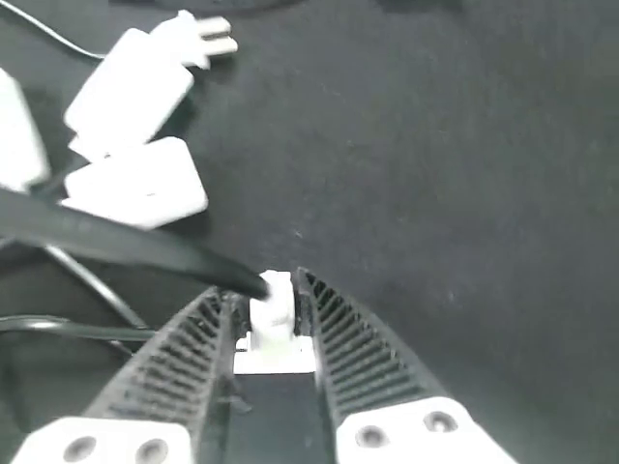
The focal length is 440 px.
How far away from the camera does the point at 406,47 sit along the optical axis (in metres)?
0.23

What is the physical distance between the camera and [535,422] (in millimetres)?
196

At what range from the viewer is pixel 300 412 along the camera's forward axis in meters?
0.18

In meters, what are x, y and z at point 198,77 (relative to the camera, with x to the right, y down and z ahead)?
(-0.050, -0.071, 0.211)

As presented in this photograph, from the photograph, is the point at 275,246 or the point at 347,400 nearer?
the point at 347,400

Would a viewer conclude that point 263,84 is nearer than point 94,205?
No

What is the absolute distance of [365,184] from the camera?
0.21m

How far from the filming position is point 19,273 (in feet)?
0.60

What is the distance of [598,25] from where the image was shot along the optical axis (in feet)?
0.80

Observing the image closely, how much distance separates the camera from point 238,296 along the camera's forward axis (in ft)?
0.39

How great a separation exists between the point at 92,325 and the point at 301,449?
100mm

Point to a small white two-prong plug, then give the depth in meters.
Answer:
(269, 307), 0.119 meters

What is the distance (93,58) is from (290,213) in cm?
11.8

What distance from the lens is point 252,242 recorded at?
0.648 ft

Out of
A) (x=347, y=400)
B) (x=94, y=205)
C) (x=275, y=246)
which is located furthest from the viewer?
(x=275, y=246)

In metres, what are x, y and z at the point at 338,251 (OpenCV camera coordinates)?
(0.016, 0.012, 0.201)

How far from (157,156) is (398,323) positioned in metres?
0.13

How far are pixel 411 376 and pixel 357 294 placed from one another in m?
0.11
